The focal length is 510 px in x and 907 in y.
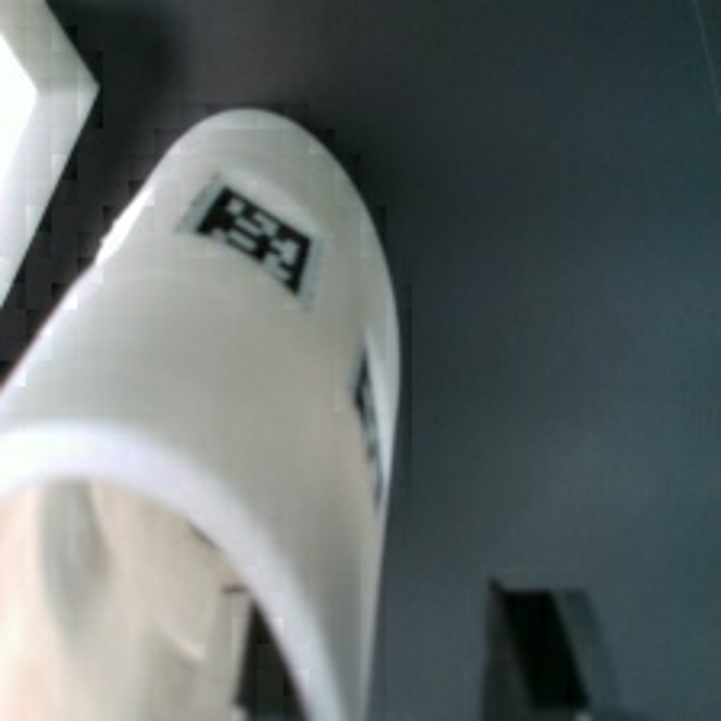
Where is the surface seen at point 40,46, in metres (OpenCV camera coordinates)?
(-0.082, -0.043, 0.128)

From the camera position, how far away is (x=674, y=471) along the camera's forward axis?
6.59 inches

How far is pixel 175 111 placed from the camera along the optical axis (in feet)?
0.480

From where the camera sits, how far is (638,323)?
0.521 feet

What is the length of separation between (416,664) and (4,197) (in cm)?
14.5

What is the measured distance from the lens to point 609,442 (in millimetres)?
165

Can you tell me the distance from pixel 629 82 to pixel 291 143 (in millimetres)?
100

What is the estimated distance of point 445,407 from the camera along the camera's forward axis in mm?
163

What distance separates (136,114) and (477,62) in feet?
0.321

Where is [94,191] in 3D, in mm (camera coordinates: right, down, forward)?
(-79, -27, 150)

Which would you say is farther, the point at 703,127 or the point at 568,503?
the point at 568,503

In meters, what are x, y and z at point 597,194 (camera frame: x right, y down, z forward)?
(0.069, -0.027, 0.152)

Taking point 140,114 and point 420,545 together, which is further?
point 420,545

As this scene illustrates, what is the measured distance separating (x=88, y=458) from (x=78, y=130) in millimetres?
100

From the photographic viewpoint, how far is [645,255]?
155 mm

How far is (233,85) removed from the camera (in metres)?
0.145

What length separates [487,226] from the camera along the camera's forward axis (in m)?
0.153

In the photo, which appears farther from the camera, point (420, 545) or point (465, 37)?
point (420, 545)

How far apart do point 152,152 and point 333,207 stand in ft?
0.227

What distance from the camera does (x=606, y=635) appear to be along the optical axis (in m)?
0.178
